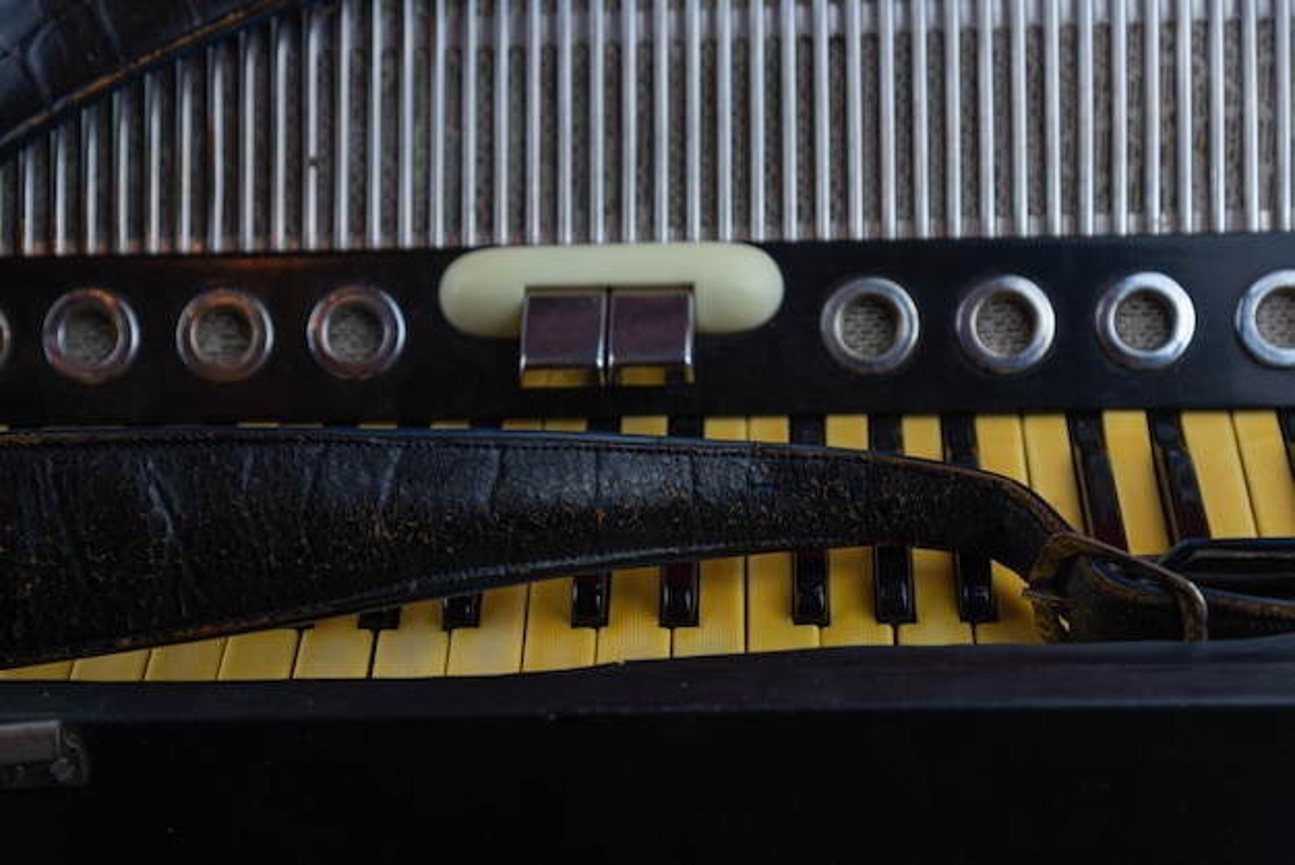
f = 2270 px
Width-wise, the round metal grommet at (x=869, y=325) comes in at 2.9 cm.
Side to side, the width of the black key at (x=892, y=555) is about 0.8 cm.
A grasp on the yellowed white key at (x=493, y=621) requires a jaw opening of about 1.8 cm.
